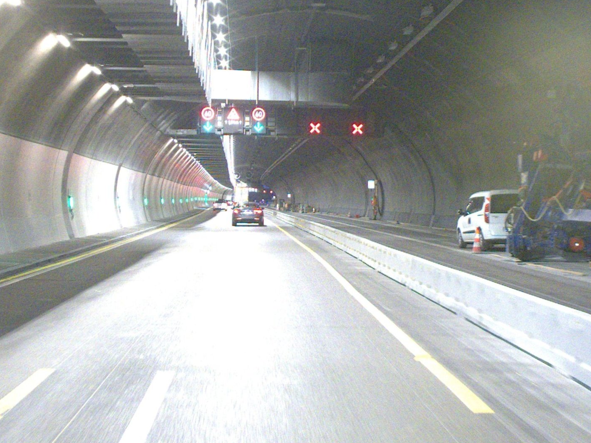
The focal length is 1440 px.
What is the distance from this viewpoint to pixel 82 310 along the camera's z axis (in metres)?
19.5

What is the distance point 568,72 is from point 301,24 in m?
15.7

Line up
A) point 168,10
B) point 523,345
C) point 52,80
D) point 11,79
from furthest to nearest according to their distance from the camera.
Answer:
1. point 52,80
2. point 11,79
3. point 168,10
4. point 523,345

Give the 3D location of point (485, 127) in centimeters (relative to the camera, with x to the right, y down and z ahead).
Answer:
(787, -390, 5979)

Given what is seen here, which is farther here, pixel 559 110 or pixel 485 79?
pixel 485 79

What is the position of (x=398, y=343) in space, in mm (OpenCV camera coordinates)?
(1104, 1298, 15449)

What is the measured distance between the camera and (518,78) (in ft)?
156

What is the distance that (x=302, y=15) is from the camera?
2038 inches

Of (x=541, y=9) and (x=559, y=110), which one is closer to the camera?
(x=541, y=9)

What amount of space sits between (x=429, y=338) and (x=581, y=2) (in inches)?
800

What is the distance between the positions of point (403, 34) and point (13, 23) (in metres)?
26.1

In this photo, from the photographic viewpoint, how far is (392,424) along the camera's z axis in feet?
32.3

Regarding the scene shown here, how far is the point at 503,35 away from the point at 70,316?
27.4 metres

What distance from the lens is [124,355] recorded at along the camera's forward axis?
13.8 metres

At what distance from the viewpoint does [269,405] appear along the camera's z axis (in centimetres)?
1068

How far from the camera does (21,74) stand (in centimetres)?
3297

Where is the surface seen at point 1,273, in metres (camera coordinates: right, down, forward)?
(-5.57, 0.97, 27.12)

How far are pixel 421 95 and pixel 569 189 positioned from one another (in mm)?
28614

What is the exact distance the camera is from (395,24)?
5141 cm

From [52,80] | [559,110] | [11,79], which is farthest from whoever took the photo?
[559,110]

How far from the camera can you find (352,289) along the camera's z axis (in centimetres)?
2446

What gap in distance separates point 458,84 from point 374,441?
48777mm

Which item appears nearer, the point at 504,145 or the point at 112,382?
the point at 112,382
